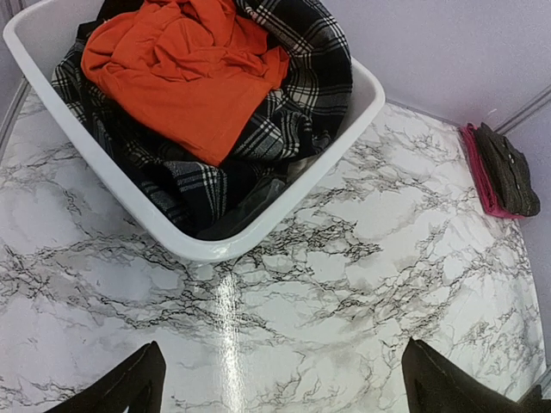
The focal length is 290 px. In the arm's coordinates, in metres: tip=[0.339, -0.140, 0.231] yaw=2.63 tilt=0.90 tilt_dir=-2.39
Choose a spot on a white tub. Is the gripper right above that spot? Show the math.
White tub: at (216, 249)
Going straight down, the gripper lands at: (210, 340)
Gap right in the image ≈ -0.018 m (measured in the arm's xy plane; from this camera angle, the point appears right of the landing spot)
Gap up in the image ≈ 0.055 m
Image right, in the arm's axes = (cos(yaw), sin(yaw)) = (cos(2.63), sin(2.63)) = (-0.872, 0.490)
Image up, in the arm's axes = (-sin(yaw), cos(yaw)) = (-0.490, -0.872)
Move = gap right · image right + gap up · image up = -0.018 · (-0.872, 0.490) + 0.055 · (-0.490, -0.872) = (-0.011, -0.057) m
New position = tip + move = (0.339, -0.140) + (-0.011, -0.057) = (0.328, -0.197) m
Distance to move = √((-0.011)² + (-0.057)²) = 0.058 m
Lined up (within 0.02 m)? 0.058 ≥ 0.02, so no
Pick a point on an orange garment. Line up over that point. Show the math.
Orange garment: at (185, 72)
Going straight down, the gripper lands at: (210, 340)
Gap right in the image ≈ -0.061 m
Gap up in the image ≈ 0.221 m
Image right, in the arm's axes = (cos(yaw), sin(yaw)) = (cos(2.63), sin(2.63)) = (-0.872, 0.490)
Image up, in the arm's axes = (-sin(yaw), cos(yaw)) = (-0.490, -0.872)
Move = gap right · image right + gap up · image up = -0.061 · (-0.872, 0.490) + 0.221 · (-0.490, -0.872) = (-0.055, -0.223) m
New position = tip + move = (0.339, -0.140) + (-0.055, -0.223) = (0.284, -0.363) m
Distance to move = √((-0.055)² + (-0.223)²) = 0.230 m
Lined up before the move (within 0.02 m)? 0.230 ≥ 0.02, so no
